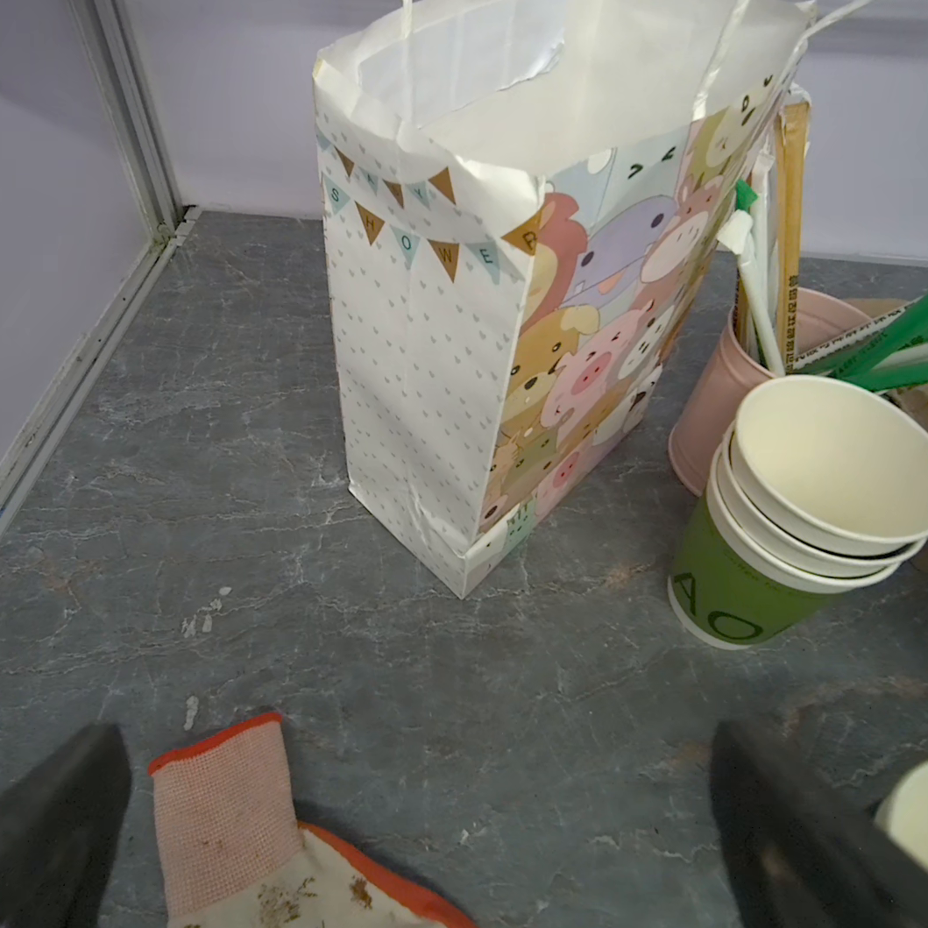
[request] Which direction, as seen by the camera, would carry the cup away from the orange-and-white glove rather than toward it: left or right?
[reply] Right.
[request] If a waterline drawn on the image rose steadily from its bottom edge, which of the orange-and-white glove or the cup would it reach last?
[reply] The cup.
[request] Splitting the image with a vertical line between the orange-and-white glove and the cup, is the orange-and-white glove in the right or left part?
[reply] Left.
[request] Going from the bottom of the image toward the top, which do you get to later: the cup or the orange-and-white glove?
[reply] The cup.
